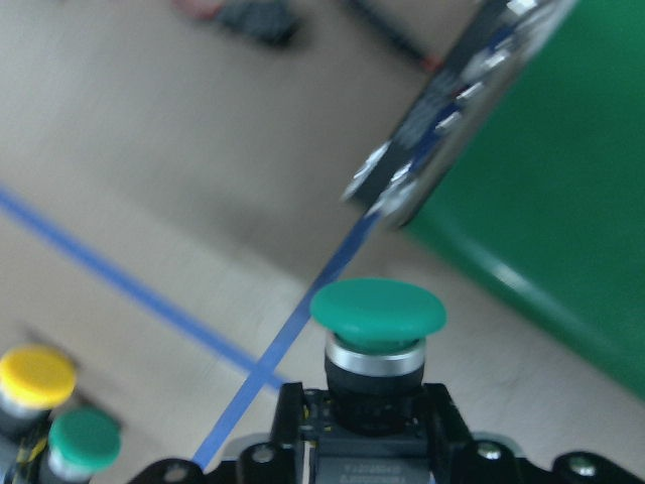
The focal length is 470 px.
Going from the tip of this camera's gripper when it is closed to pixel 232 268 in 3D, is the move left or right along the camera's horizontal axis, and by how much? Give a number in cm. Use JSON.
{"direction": "left", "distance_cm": 6.5}

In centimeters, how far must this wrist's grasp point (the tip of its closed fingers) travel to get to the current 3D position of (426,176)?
9.3

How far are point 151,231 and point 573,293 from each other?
21.2 cm

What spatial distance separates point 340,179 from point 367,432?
0.493 ft

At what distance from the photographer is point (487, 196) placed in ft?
0.610

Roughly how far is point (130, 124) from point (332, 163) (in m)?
0.111

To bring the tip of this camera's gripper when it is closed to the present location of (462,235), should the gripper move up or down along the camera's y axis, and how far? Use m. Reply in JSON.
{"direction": "up", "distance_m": 0.061}

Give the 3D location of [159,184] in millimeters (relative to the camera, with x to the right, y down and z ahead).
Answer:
(-91, -33, 257)

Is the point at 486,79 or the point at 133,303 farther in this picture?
the point at 133,303

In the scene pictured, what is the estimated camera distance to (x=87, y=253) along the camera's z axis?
10.32 inches

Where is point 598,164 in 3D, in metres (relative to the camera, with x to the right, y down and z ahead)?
(0.107, -0.031, 0.184)

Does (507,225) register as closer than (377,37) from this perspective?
Yes

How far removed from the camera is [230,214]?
0.849 feet

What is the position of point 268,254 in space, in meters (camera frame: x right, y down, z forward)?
(-0.032, 0.006, 0.261)

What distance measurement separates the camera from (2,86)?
251 mm

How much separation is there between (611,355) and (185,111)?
0.769 ft

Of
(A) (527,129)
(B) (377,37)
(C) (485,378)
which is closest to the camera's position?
(A) (527,129)

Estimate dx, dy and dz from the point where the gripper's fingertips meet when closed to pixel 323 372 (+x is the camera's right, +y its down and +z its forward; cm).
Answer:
(-1.4, 1.7, 10.9)

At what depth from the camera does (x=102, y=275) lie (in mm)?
264

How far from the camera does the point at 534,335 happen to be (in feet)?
0.874

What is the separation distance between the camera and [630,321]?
0.625 ft

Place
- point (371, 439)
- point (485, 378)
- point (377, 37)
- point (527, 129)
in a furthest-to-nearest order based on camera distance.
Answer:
point (485, 378) > point (377, 37) > point (527, 129) > point (371, 439)

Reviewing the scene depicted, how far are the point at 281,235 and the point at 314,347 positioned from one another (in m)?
0.067

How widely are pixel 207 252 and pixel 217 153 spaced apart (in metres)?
0.055

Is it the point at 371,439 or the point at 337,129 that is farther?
the point at 337,129

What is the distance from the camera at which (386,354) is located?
0.136 m

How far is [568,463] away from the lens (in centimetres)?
10.4
